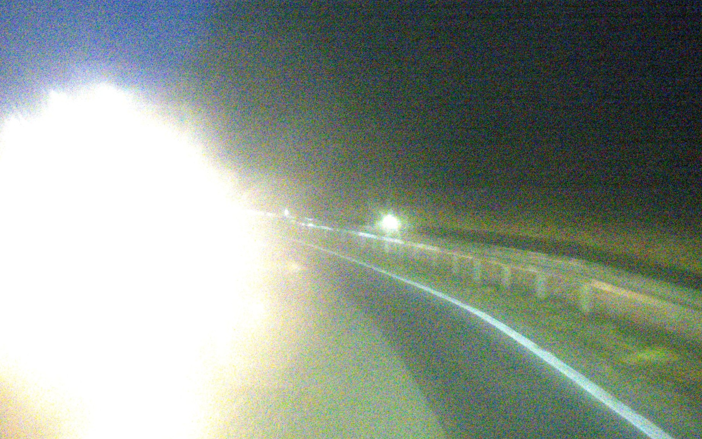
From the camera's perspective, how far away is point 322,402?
34.4 feet

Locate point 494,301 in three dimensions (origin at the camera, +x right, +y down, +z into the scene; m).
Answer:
(2.15, 1.21, 19.76)

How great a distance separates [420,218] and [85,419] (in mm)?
28901

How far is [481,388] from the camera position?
37.3 feet

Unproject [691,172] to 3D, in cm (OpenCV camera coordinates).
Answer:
(582, -80, 2254)

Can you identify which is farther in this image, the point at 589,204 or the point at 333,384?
the point at 589,204

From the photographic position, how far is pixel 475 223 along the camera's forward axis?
3196 centimetres

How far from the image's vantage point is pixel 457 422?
361 inches

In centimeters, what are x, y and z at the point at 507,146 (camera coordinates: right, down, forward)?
(433, -201, 3655)

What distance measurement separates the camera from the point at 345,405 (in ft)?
33.5

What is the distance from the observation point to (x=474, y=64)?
132 ft

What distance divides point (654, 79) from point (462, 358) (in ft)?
48.2

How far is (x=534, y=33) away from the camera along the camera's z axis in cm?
3501

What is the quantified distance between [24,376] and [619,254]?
1167cm

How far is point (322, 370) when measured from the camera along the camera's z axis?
41.1ft

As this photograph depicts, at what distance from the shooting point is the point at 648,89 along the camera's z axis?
1030 inches

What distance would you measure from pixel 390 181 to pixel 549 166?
19543 mm

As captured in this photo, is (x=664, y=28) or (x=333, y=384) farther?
(x=664, y=28)

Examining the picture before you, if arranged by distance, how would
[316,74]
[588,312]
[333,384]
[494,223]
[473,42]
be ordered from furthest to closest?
[316,74] → [473,42] → [494,223] → [588,312] → [333,384]

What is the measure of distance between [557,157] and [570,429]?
23780 mm

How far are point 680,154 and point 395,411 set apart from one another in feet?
49.7

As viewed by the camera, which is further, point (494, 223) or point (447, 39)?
point (447, 39)

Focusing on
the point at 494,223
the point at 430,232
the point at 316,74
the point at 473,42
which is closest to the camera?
the point at 494,223
